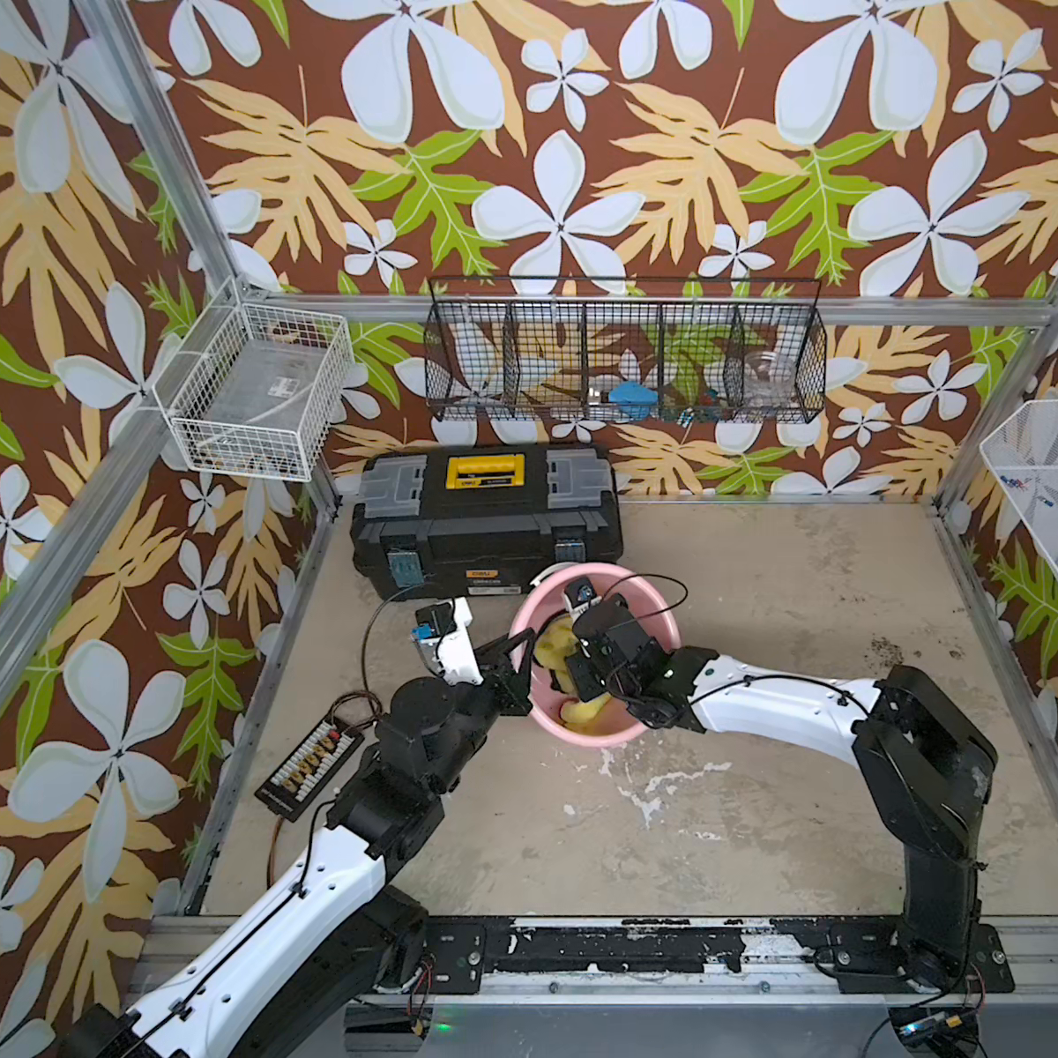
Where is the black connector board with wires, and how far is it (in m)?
(291, 788), 0.870 m
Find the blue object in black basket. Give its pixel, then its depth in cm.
(636, 398), 96.3 cm
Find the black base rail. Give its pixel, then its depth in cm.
(441, 956), 75.5 cm
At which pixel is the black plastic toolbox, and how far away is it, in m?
(470, 517), 0.966 m
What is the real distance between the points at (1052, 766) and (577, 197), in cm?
105.0
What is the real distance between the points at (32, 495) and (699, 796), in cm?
81.7
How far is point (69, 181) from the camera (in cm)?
65.6
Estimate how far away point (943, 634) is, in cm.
104.6
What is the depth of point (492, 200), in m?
0.843
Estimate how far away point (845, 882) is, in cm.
82.0
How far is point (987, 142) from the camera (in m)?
0.800
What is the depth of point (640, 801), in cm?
87.4
